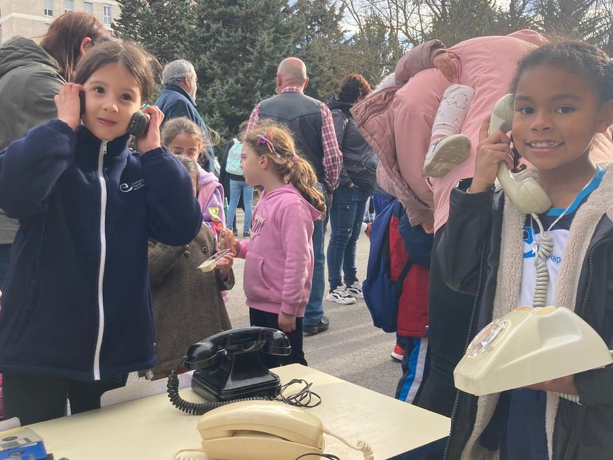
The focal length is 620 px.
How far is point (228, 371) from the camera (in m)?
1.845
